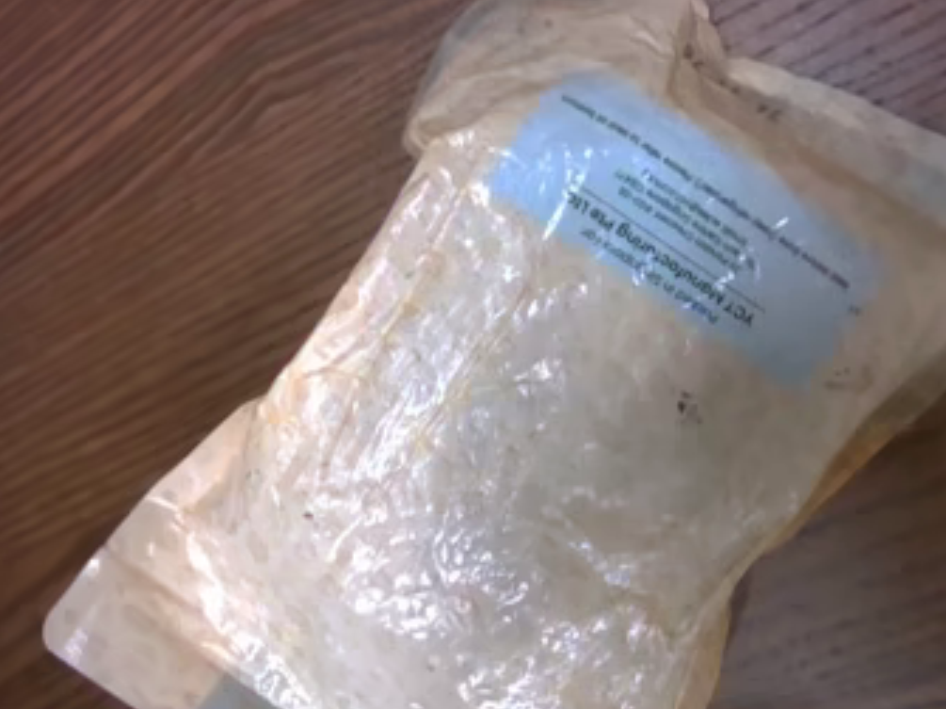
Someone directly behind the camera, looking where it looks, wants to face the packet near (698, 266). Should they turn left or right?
Right.

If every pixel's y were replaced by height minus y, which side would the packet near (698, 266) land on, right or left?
Right.

